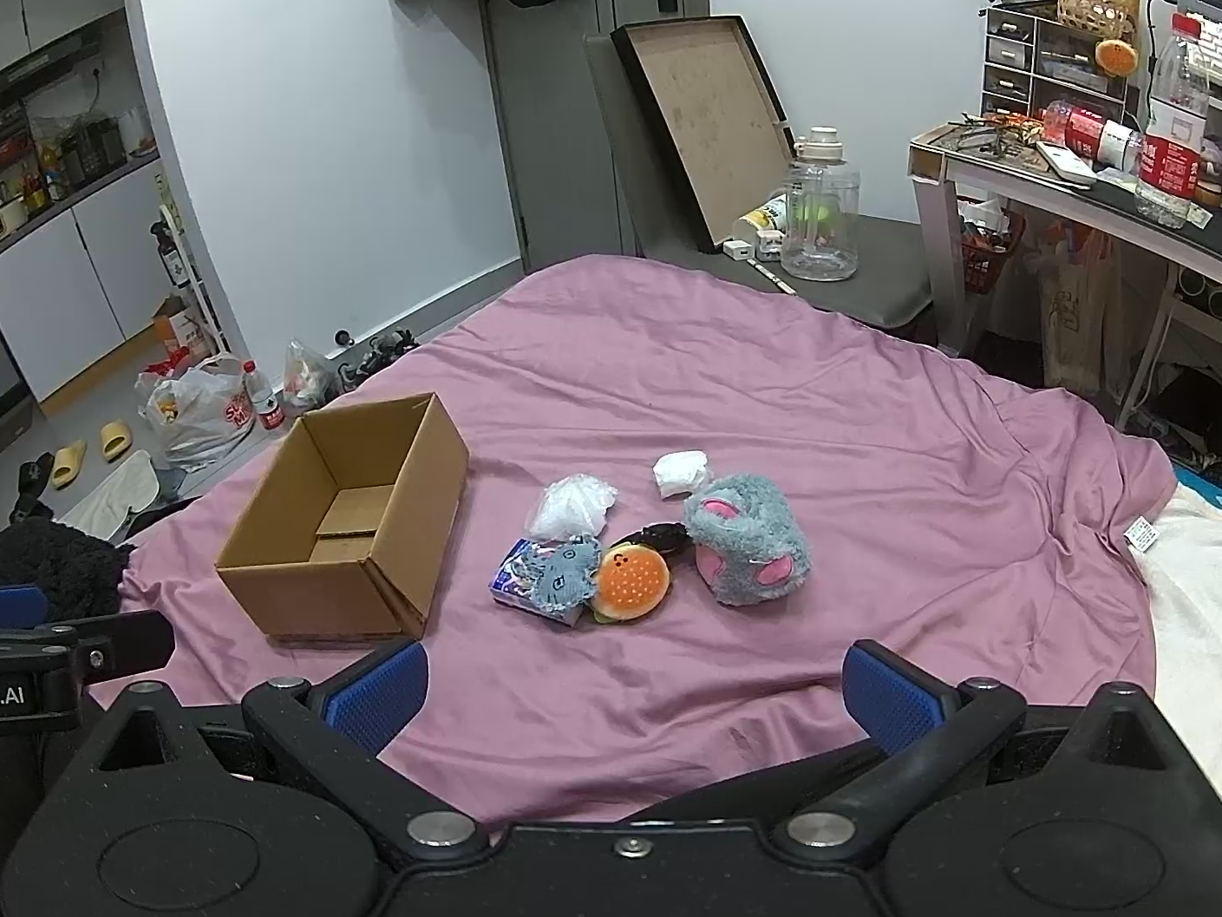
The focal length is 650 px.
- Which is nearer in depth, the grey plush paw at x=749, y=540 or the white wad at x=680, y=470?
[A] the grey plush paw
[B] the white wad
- [A] the grey plush paw
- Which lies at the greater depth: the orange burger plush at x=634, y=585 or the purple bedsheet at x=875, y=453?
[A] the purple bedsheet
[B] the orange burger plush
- [A] the purple bedsheet
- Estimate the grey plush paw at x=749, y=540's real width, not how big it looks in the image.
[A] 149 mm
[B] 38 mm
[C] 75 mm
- [C] 75 mm
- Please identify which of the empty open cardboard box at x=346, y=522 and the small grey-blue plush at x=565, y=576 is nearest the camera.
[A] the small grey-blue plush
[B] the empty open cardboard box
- [A] the small grey-blue plush
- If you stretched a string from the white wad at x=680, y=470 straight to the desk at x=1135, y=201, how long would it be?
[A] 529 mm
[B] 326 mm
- [A] 529 mm
